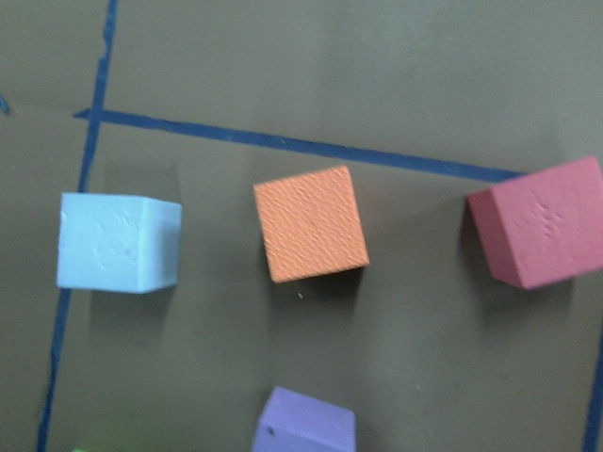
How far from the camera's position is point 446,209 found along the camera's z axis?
313mm

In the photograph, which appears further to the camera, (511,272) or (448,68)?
(448,68)

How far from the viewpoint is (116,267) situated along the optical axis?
282 mm

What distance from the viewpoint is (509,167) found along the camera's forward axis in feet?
1.008

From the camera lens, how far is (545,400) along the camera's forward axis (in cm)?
30.3

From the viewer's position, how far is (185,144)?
0.339 metres

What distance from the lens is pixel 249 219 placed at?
331 millimetres

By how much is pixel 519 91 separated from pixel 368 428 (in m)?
0.265

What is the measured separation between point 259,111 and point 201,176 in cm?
6.7

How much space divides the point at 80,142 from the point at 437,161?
10.98 inches

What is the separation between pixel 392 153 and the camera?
31.8cm

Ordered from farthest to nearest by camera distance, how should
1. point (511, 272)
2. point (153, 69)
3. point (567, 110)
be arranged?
1. point (153, 69)
2. point (567, 110)
3. point (511, 272)

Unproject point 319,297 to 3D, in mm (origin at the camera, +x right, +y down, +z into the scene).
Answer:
(13, 54, 324)

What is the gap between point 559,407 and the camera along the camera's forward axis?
301 mm

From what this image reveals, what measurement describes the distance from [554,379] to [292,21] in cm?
32.0

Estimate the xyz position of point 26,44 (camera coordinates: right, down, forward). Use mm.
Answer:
(-227, -149, 357)

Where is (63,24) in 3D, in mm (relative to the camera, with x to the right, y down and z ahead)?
(-195, -163, 353)

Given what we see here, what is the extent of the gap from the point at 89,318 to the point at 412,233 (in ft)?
0.857

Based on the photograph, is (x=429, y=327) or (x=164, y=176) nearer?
(x=429, y=327)

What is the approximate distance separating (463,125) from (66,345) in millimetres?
350

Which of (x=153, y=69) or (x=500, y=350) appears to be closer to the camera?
(x=500, y=350)

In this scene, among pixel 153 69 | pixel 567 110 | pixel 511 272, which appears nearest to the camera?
pixel 511 272

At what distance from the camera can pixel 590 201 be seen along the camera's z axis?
246 millimetres
